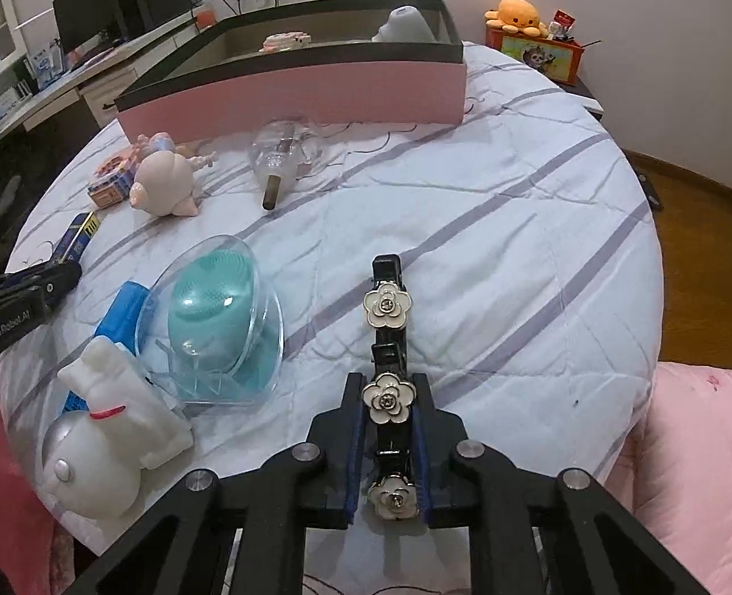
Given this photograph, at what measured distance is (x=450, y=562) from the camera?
0.09 meters

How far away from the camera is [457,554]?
0.292ft

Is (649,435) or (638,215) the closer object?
(638,215)

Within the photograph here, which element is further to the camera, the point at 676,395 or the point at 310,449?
the point at 676,395

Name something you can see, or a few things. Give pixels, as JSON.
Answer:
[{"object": "clear glass bottle", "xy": [283, 158]}, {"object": "clear case", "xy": [215, 318]}]

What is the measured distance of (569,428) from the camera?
0.347 ft

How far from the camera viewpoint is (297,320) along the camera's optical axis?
141 mm

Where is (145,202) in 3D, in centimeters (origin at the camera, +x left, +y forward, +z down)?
(12.9, 16.9, -5.5)

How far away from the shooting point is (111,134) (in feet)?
0.94

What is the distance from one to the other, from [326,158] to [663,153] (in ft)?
6.11

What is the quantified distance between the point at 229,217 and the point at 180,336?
0.287 ft

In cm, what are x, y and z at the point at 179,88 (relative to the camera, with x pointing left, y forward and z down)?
(14.2, 20.1, -15.6)

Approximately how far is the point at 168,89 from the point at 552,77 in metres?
1.21

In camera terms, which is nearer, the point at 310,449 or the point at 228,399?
the point at 310,449

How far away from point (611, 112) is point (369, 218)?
5.290ft

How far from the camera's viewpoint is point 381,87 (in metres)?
0.20

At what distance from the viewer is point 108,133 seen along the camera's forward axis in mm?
292

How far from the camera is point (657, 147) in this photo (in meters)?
1.13
